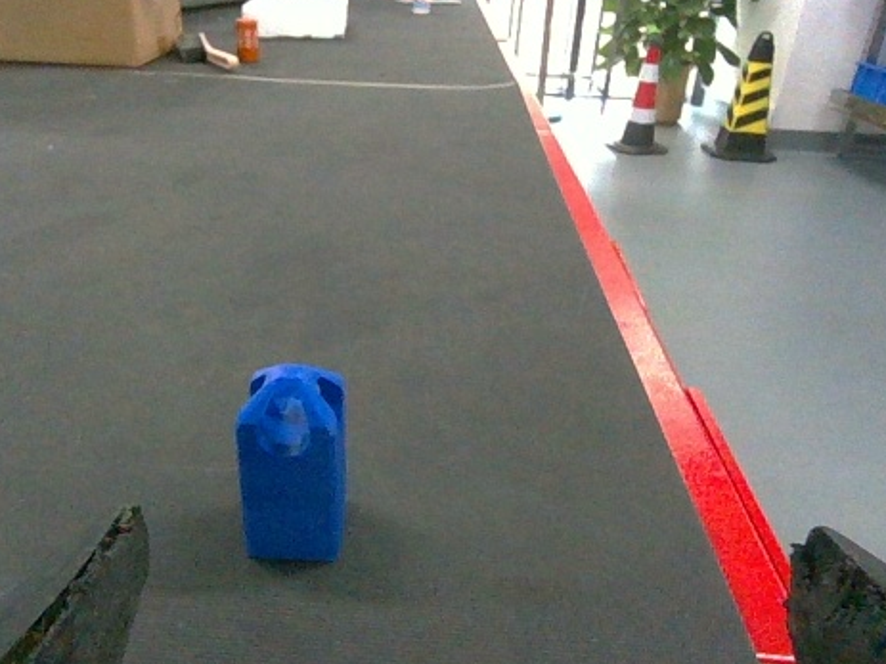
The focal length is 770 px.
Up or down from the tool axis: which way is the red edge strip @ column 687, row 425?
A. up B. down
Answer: B.
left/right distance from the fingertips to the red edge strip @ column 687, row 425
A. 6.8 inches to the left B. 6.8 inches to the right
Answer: B.
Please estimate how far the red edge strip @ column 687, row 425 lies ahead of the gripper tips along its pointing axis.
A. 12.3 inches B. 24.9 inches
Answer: A.
